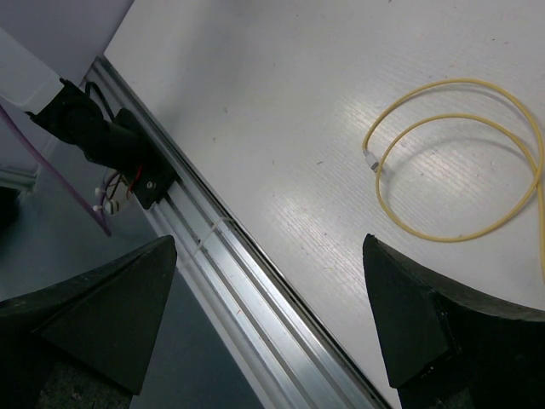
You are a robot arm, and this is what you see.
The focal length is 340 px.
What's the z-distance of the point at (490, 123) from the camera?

About 24.6 centimetres

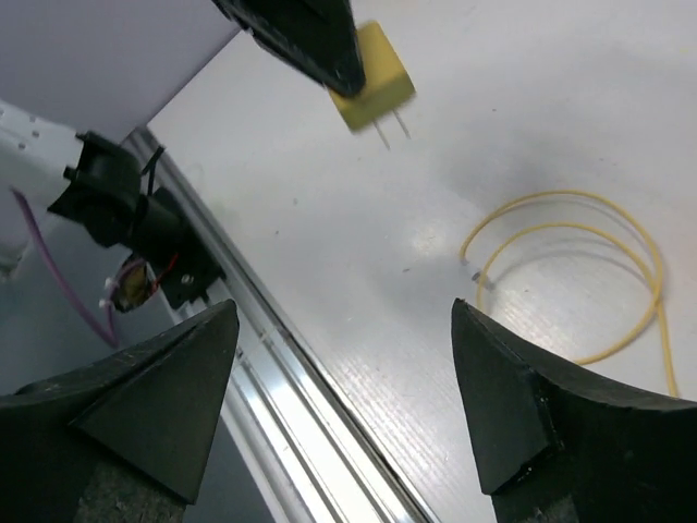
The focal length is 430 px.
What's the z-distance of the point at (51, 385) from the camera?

About 7.9 centimetres

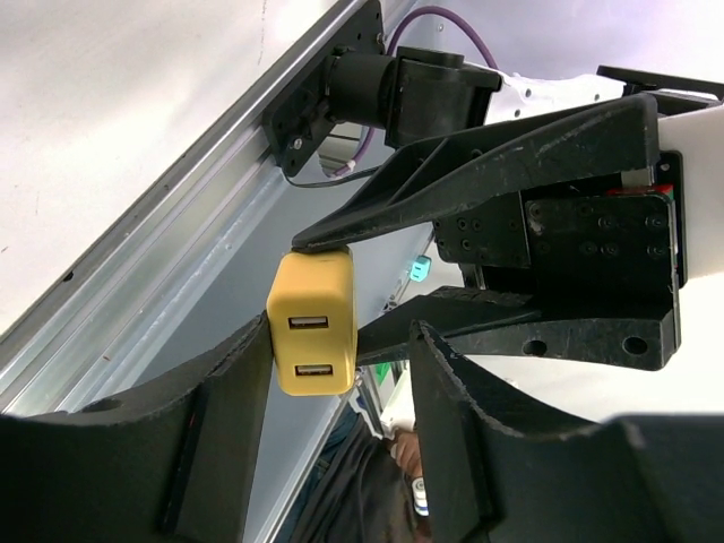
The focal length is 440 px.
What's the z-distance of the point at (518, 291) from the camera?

About 20.2 centimetres

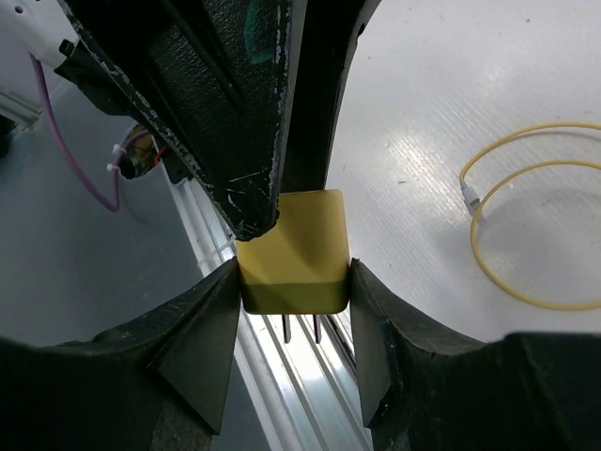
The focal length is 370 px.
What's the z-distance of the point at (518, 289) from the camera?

About 25.8 centimetres

